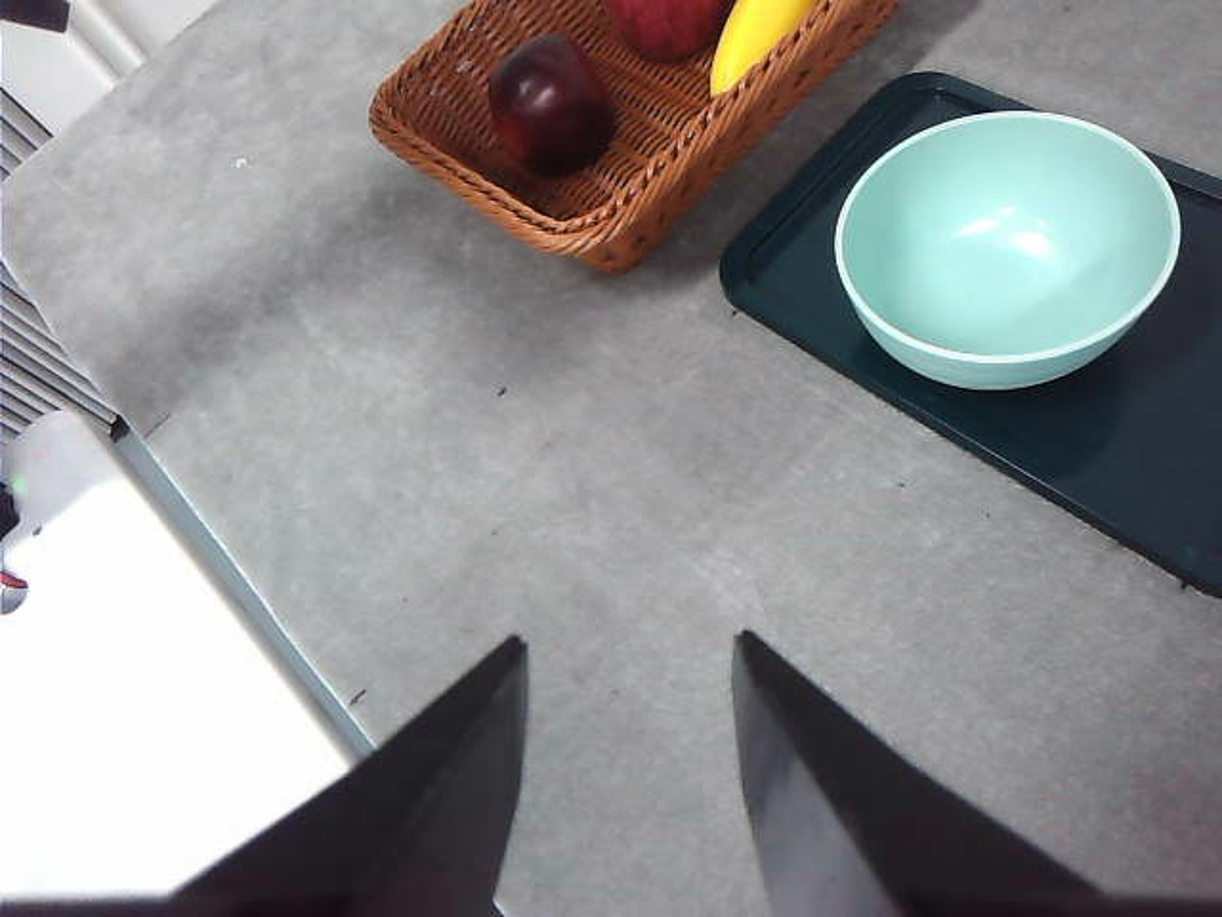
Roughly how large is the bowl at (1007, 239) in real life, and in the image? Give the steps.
Actual span ≈ 12.0 cm
Edges: (861, 319), (1157, 171)
Apparent span = sqrt((1157 - 861)^2 + (319 - 171)^2) = 331 px
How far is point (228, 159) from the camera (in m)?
0.591
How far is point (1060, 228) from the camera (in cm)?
36.7
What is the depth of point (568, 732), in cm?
34.4
